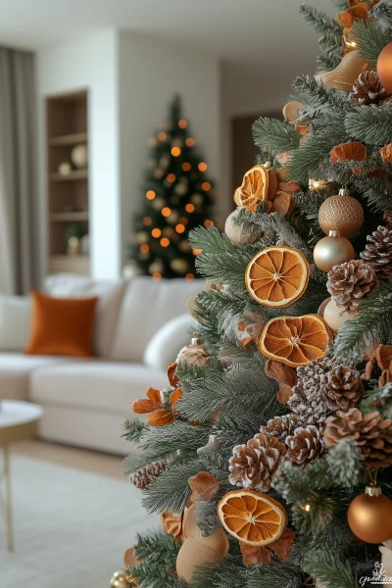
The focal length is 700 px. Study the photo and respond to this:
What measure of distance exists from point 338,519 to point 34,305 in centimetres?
354

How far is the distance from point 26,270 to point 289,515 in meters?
6.13

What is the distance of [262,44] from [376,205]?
5914 millimetres

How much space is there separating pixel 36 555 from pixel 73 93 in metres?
5.20

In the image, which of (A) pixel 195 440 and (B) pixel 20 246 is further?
(B) pixel 20 246

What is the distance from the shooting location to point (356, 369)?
93 centimetres

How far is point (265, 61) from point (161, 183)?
1.93m

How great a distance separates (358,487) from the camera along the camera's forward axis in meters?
0.95

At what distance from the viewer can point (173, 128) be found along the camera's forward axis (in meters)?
6.44

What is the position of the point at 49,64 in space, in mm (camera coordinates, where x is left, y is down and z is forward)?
(1423, -2232, 6785)

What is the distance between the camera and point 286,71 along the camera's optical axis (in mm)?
7617

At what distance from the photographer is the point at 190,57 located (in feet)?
22.3

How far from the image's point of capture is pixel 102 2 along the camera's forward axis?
5367 millimetres

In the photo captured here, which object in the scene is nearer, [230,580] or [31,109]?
[230,580]

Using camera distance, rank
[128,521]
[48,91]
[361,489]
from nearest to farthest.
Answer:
1. [361,489]
2. [128,521]
3. [48,91]

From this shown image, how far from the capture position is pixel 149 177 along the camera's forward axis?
6340 millimetres

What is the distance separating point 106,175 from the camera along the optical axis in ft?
20.7

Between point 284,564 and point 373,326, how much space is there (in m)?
0.38

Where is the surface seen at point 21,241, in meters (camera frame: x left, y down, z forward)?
(1.72, -0.51, 6.86)

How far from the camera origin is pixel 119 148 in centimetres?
619

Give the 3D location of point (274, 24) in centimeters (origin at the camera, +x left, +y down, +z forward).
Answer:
(-66, -226, 586)

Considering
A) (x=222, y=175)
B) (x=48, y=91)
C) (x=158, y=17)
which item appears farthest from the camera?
(x=222, y=175)

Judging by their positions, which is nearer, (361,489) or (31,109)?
(361,489)
